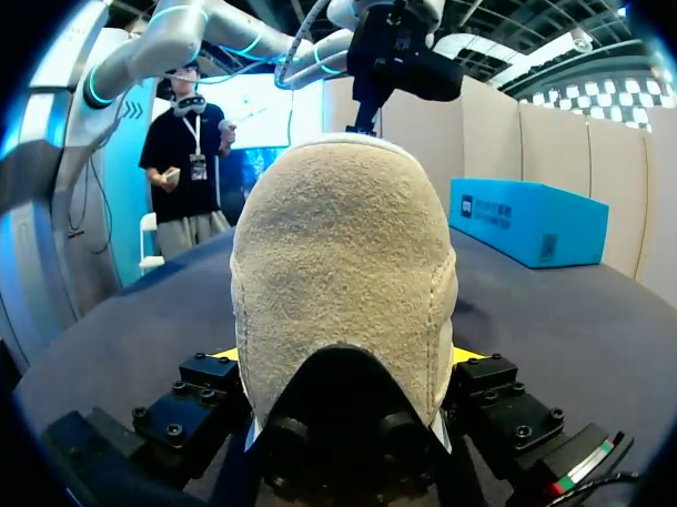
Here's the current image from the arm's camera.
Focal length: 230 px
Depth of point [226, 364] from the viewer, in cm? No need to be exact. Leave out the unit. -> 8
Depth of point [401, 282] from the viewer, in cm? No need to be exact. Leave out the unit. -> 6
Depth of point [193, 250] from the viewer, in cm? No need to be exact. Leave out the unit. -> 43
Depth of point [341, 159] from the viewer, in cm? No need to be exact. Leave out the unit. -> 6
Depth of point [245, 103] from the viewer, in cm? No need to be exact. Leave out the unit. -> 143
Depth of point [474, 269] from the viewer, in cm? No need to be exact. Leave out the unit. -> 30
